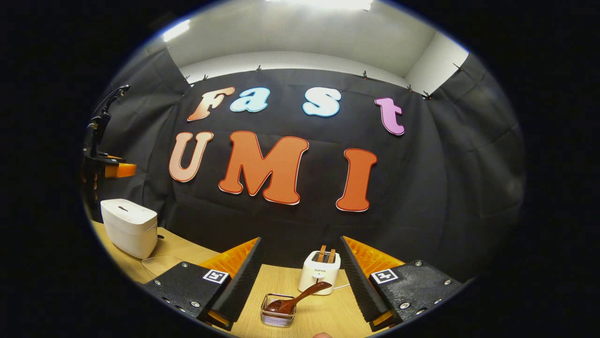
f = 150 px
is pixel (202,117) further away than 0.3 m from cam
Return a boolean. True
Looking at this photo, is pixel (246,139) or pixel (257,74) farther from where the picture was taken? Pixel (257,74).
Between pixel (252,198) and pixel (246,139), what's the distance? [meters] Roughly 0.296 m.
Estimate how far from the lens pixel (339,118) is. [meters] Roughly 0.706 m.
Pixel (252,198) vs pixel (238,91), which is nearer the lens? Pixel (252,198).
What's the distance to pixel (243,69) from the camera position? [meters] Roughly 0.861 m.
